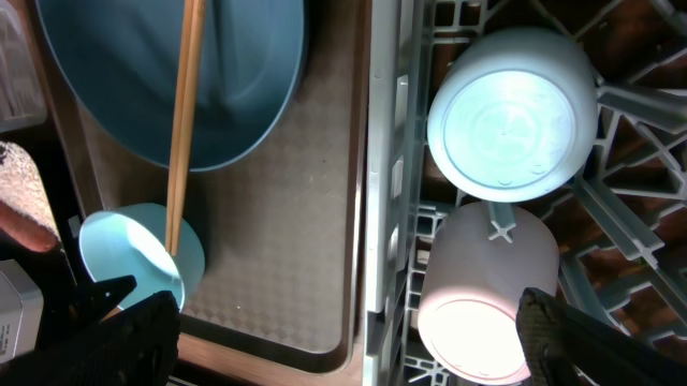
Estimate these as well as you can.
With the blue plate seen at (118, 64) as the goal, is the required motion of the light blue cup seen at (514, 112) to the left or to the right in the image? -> left
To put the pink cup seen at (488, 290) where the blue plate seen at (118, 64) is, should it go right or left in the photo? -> left
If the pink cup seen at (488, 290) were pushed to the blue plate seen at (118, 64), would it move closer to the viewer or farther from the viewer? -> farther
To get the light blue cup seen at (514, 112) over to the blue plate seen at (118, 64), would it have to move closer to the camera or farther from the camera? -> farther
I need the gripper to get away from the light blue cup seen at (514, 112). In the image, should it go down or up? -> down
